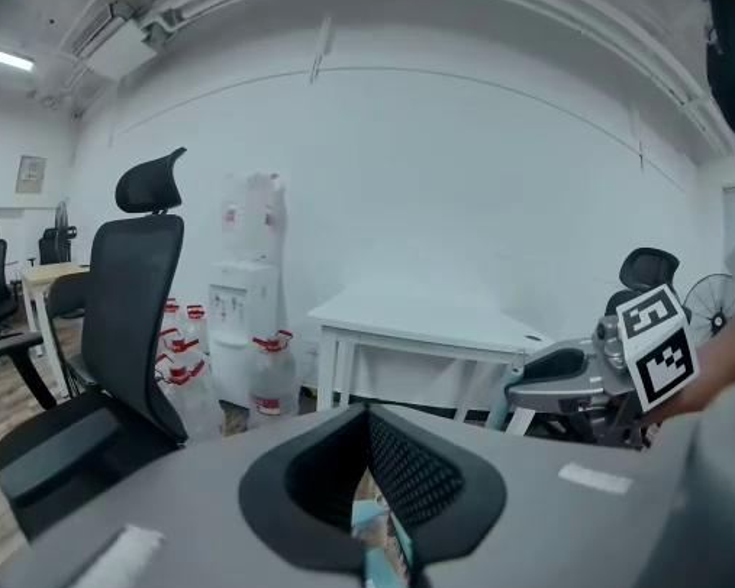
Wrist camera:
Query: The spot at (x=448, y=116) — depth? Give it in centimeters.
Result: 100.1cm
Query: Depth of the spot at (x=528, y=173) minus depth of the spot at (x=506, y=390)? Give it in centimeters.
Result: 79.1cm
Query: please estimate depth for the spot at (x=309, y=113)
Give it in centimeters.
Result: 107.7cm
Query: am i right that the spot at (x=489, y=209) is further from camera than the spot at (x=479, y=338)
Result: yes
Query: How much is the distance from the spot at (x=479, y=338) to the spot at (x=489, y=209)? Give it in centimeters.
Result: 81.5cm
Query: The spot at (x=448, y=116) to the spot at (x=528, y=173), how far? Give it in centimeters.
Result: 54.8cm
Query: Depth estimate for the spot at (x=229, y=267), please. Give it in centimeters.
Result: 96.6cm
